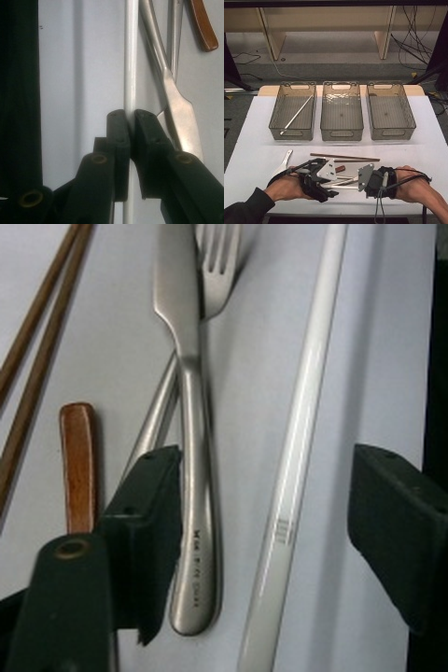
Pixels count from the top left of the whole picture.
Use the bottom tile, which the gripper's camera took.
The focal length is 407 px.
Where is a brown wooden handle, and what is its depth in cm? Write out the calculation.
Location: (77, 463)
Opposite edges: (64, 468), (98, 466)
Size in pixels = √((98 − 64)² + (468 − 466)²) = 34 px
Real size ≈ 1.4 cm
Depth = focal length × real size ÷ size in pixels = 407 × 1.4 ÷ 34 = 16.8 cm
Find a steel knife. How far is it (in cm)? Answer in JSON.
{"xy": [187, 420], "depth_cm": 17.3}
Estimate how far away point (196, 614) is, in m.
0.155
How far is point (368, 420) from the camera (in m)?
0.176
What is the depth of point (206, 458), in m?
0.170
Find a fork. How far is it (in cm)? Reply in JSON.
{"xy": [217, 260], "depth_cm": 19.8}
